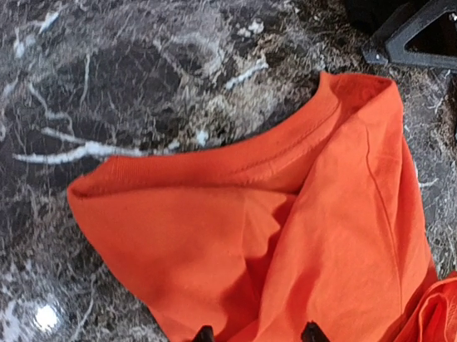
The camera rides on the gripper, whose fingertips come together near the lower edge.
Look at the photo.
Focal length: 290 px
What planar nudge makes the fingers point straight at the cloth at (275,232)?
right 0.9cm, up 0.0cm
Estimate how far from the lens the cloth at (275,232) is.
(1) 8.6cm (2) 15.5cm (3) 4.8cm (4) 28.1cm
2
